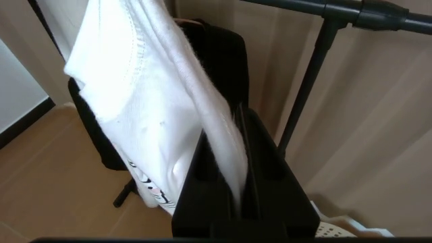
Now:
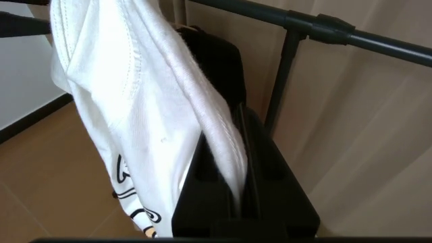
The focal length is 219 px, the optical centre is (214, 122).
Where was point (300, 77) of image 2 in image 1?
[306, 63]
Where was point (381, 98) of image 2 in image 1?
[391, 77]
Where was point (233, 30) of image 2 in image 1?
[230, 19]
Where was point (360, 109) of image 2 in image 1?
[369, 89]
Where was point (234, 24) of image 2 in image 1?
[232, 13]
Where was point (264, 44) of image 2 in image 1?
[265, 32]
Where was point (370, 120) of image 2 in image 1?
[379, 100]
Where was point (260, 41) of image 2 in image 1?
[262, 29]
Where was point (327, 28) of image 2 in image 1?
[376, 13]
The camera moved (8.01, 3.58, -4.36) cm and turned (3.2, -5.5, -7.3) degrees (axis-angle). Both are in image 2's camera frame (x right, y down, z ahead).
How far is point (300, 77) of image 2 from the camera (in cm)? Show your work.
Match in image 1: (306, 63)
Lens distortion: small
Without the rotation = (306, 63) rotated by (-3.2, 5.5, 7.3) degrees = (337, 87)
Disparity in x = 337 − 300 = 37 px
Pixels from centre = 337 − 214 = 123 px
Depth = (focal length × move right − pixels from centre × move ahead) ÷ disparity = (219 × 8.01 − 123 × (-4.36)) ÷ 37 = (1754.19 − (-536.28)) ÷ 37 = 2290.47 ÷ 37 = 61.9 cm
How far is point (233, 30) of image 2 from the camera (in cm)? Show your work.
Match in image 1: (230, 19)
Lens distortion: small
Without the rotation = (230, 19) rotated by (-3.2, 5.5, 7.3) degrees = (263, 36)
Disparity in x = 263 − 233 = 30 px
Pixels from centre = 263 − 214 = 49 px
Depth = (focal length × move right − pixels from centre × move ahead) ÷ disparity = (219 × 8.01 − 49 × (-4.36)) ÷ 30 = (1754.19 − (-213.64)) ÷ 30 = 1967.83 ÷ 30 = 65.6 cm
